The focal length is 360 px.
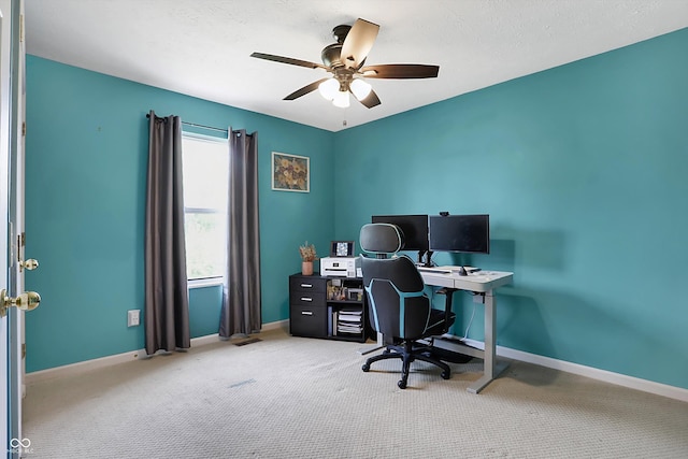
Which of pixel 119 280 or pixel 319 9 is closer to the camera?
pixel 319 9

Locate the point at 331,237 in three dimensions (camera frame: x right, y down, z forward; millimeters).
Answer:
(-163, 99, 4785)

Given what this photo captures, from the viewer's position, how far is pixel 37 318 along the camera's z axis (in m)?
2.68

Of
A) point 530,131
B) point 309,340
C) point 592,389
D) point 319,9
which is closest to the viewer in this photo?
point 319,9

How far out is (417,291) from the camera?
8.63ft

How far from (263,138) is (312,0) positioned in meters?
2.20

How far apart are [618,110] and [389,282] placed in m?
2.06

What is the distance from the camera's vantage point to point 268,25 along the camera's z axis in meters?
2.28

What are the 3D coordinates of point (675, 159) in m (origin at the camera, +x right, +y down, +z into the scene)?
(2.18, -0.46, 2.38)

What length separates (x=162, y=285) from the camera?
325cm

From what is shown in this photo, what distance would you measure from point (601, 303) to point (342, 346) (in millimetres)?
2170

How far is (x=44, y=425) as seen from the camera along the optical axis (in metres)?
2.09

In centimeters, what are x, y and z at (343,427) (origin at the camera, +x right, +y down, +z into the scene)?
(0, 114, 208)

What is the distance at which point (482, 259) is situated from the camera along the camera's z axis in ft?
11.0

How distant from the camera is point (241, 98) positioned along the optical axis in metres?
3.55

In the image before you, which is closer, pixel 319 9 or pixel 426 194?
pixel 319 9

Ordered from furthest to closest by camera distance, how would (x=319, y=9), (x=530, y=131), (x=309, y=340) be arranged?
1. (x=309, y=340)
2. (x=530, y=131)
3. (x=319, y=9)

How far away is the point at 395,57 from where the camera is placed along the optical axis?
8.93 feet

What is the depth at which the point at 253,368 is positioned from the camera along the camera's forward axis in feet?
9.71

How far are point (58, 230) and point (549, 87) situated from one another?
4013 mm

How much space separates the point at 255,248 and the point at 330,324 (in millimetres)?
1116

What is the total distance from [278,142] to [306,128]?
1.58 feet

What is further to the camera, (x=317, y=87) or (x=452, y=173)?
(x=452, y=173)
